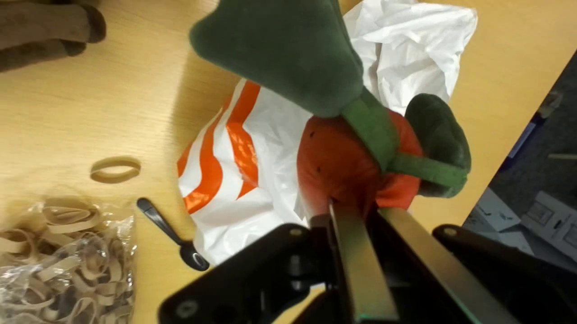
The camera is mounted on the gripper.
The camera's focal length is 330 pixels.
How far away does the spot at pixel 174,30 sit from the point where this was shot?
about 355 millimetres
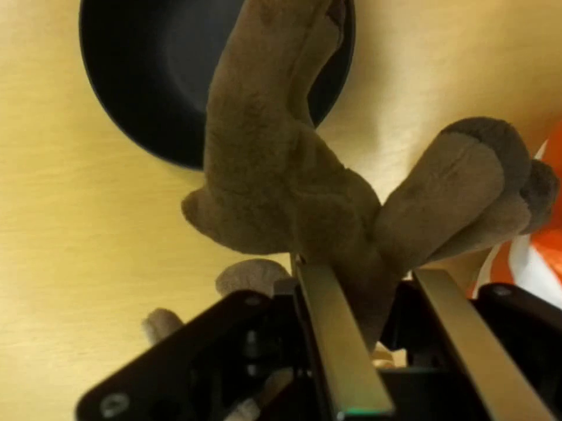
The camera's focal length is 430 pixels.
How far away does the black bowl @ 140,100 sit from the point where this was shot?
about 304 millimetres
